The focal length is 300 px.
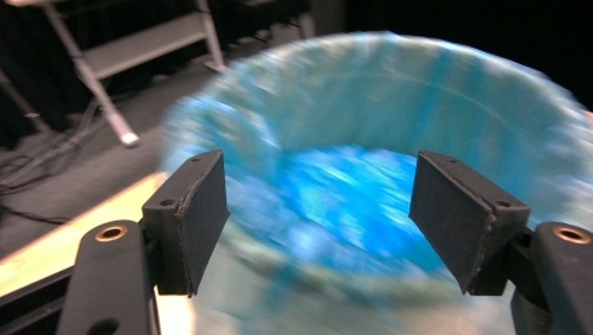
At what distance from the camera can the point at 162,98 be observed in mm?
1924

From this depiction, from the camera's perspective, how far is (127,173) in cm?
144.9

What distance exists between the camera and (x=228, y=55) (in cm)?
227.5

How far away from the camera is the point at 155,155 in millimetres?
1528

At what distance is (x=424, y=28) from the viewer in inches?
44.50

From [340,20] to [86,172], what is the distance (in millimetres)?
1435

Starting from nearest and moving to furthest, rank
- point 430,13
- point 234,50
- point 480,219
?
point 480,219 < point 430,13 < point 234,50

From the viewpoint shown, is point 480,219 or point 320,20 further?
point 320,20

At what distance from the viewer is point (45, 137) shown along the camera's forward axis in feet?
5.613

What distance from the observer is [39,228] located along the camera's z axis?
4.067ft

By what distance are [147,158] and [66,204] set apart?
389mm

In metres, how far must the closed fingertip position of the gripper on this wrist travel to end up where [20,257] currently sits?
0.432

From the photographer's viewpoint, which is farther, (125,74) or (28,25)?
(125,74)

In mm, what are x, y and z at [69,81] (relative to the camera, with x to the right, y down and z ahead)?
(-1283, -488, 1698)

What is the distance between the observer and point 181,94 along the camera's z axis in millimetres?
1940

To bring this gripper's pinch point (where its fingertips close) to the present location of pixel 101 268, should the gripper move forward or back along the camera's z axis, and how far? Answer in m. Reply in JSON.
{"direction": "back", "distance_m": 0.056}

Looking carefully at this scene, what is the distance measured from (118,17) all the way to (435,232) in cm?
213.2

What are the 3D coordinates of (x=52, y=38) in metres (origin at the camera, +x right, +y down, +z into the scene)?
(-1.255, -0.667, 1.548)

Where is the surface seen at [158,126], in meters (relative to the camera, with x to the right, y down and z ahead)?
(-0.781, -0.236, 1.713)

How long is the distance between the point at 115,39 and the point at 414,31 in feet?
5.341

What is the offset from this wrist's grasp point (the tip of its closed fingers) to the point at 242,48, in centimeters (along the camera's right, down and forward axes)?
(-42.7, -93.3, 222.4)

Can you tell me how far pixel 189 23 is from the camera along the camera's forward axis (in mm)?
1881

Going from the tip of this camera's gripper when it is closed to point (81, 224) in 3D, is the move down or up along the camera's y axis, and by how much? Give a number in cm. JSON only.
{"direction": "down", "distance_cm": 6.6}

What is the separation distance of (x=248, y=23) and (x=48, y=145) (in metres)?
1.542

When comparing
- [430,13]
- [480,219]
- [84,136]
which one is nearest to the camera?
[480,219]

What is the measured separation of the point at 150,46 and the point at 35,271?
1.746 m
